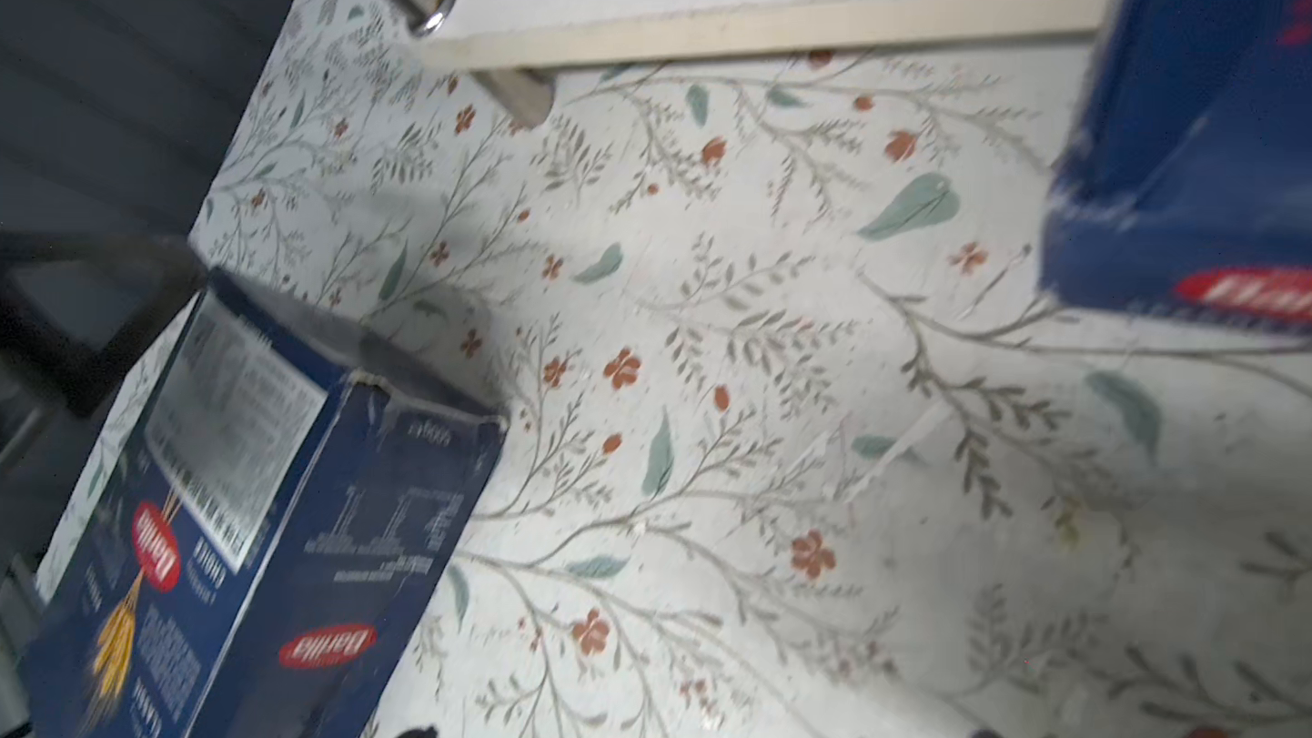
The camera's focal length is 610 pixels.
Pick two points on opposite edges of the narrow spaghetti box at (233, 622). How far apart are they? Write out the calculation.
Physical size ≈ 15.4 cm
Edges: (77, 544), (379, 695)
Apparent size = √((379 − 77)² + (695 − 544)²) = 338 px
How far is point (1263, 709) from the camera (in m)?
0.14
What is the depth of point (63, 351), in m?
0.22
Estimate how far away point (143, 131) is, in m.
0.49
